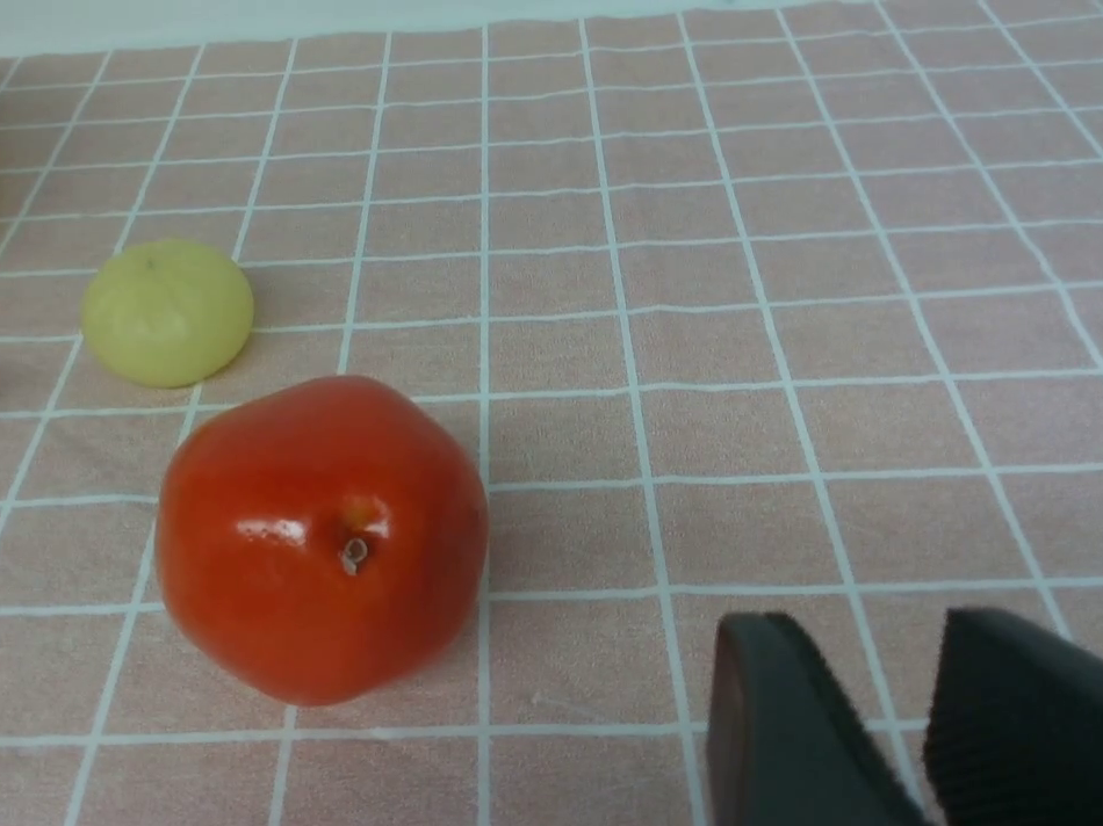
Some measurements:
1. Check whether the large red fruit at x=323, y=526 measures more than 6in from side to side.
no
